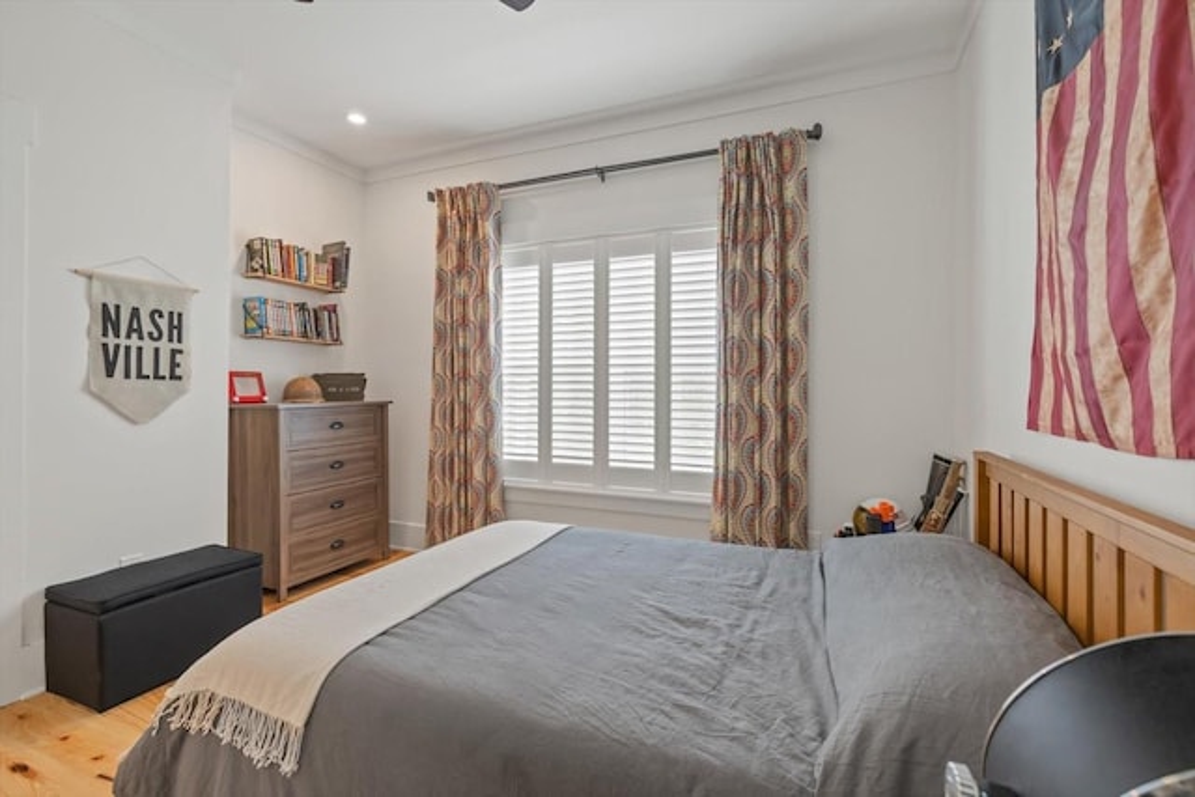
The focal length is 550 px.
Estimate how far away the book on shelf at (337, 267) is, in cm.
393.9
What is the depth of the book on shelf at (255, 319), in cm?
347.3
